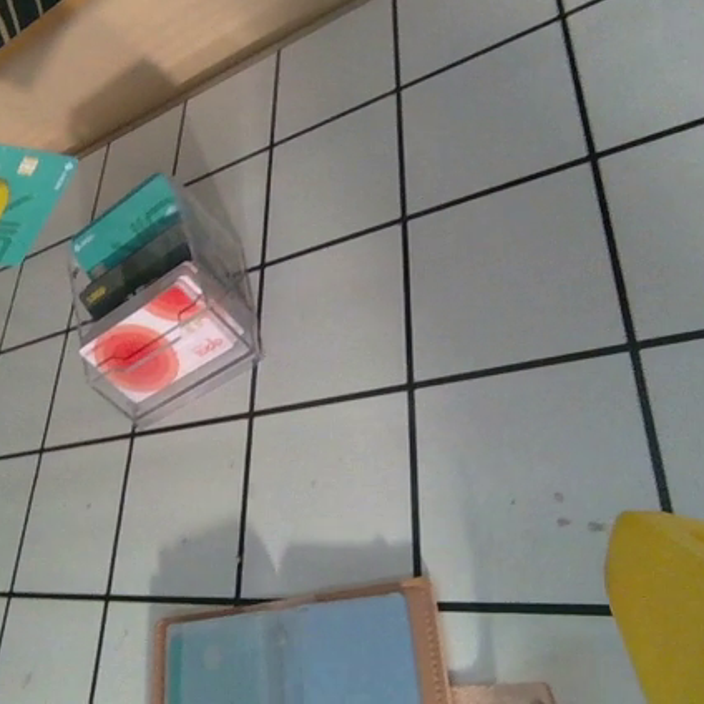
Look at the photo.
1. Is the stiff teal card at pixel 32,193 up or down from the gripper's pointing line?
down
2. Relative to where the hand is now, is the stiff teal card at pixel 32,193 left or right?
left
